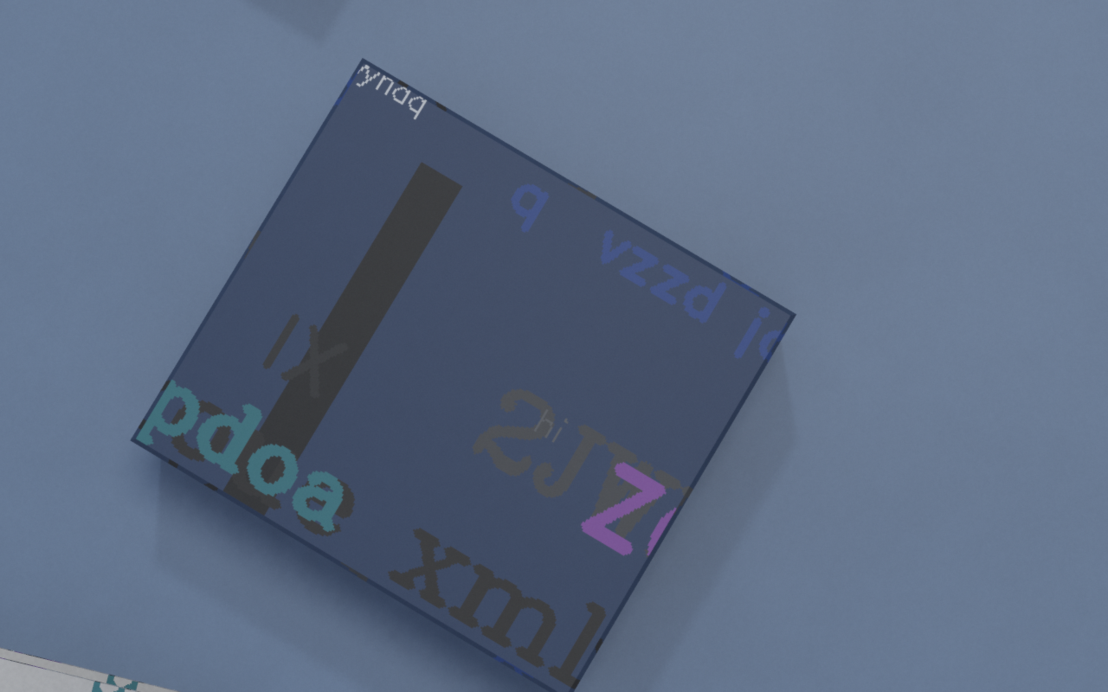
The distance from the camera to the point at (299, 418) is 336 millimeters.
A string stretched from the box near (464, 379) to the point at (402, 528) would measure 26 millimeters.
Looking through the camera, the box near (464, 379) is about 337 millimeters away.
